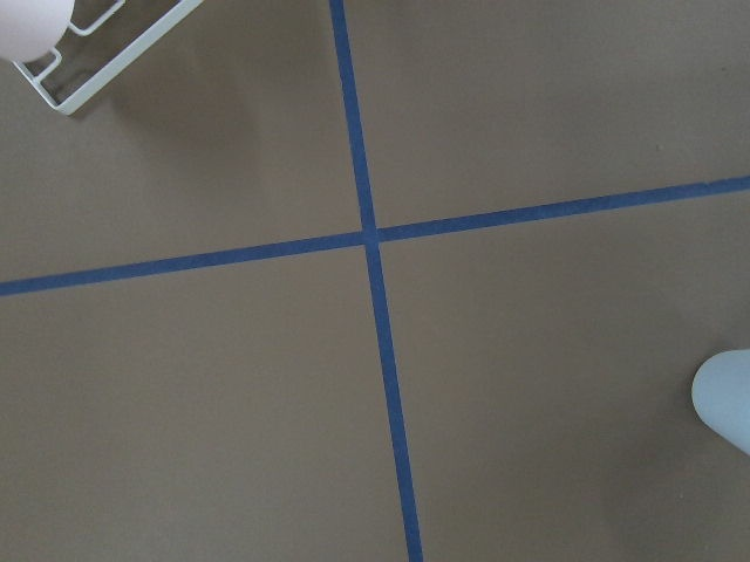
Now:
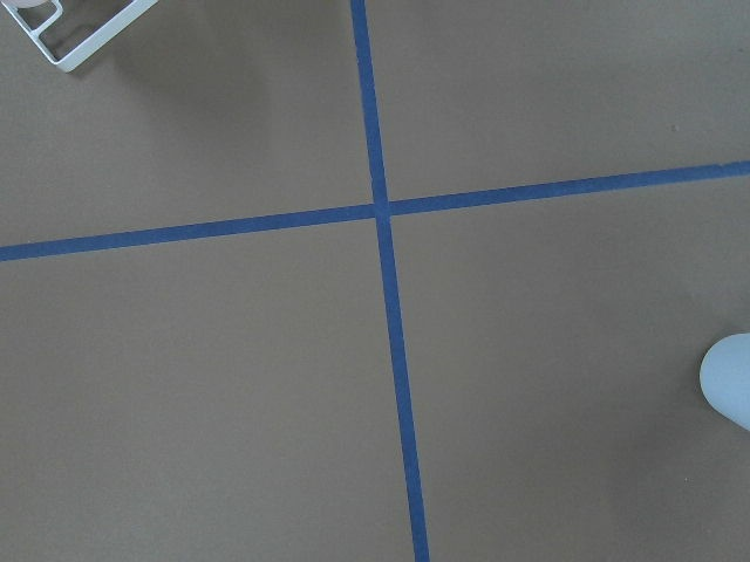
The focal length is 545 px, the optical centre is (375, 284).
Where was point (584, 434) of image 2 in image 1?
[576, 454]
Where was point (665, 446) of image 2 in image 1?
[658, 464]
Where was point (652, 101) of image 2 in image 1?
[634, 122]
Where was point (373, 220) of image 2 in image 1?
[362, 247]
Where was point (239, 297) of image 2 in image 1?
[235, 326]
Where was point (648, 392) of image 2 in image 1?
[640, 410]
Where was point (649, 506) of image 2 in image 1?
[645, 524]
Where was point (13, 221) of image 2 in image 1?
[20, 258]
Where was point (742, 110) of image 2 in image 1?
[725, 128]
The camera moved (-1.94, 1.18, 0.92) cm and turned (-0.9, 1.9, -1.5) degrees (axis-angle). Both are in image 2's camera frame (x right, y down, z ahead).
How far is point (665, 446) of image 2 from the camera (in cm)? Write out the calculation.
In image 1: (658, 464)
Lens distortion: small
Corrected for the turn = (658, 464) rotated by (0.9, -1.9, 1.5) degrees = (630, 459)
Shift in x = 630 - 665 = -35 px
Pixels from centre = 630 - 375 = 255 px
Depth = (focal length * move right - pixels from centre * move ahead) / shift = (545 * (-1.94) - 255 * 0.92) / (-35) = (-1057.3 - 234.6) / (-35) = -1291.9 / (-35) = 36.9 cm
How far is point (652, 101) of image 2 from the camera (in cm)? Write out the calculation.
In image 1: (634, 122)
Lens distortion: small
Corrected for the turn = (634, 122) rotated by (0.9, -1.9, 1.5) degrees = (618, 122)
Shift in x = 618 - 652 = -34 px
Pixels from centre = 618 - 375 = 243 px
Depth = (focal length * move right - pixels from centre * move ahead) / shift = (545 * (-1.94) - 243 * 0.92) / (-34) = (-1057.3 - 223.56) / (-34) = -1280.86 / (-34) = 37.7 cm
